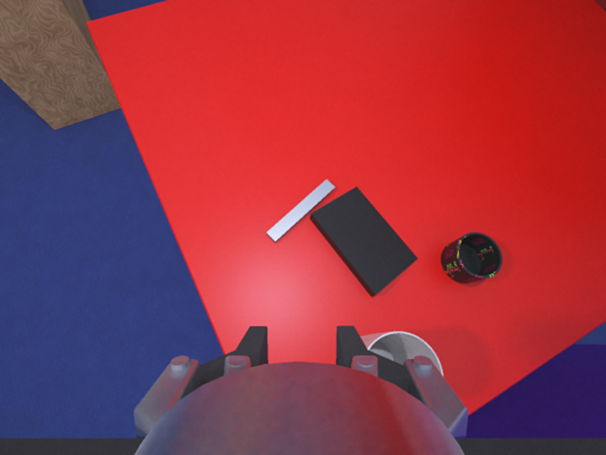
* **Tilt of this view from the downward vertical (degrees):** 19
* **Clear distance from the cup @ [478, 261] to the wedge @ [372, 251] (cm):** 3.1
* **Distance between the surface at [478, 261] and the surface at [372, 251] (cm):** 14.9
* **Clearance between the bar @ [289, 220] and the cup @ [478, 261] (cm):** 16.9
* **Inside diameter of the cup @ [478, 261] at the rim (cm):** 5.3
